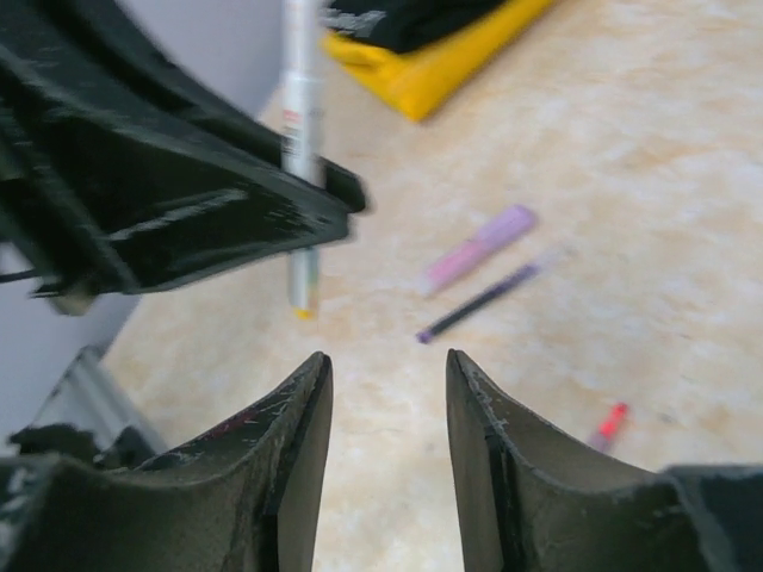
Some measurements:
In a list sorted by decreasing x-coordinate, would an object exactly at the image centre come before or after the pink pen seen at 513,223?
After

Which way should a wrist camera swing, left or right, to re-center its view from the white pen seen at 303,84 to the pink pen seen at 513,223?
Right

